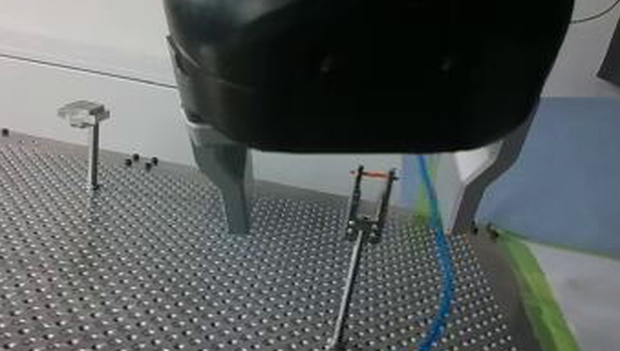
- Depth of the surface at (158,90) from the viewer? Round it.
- The depth is 52 in.
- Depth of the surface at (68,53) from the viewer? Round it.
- The depth is 55 in.
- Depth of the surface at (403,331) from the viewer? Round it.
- The depth is 21 in.
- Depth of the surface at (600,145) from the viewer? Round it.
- The depth is 45 in.
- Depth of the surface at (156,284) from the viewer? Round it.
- The depth is 21 in.
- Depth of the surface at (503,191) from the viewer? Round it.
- The depth is 42 in.
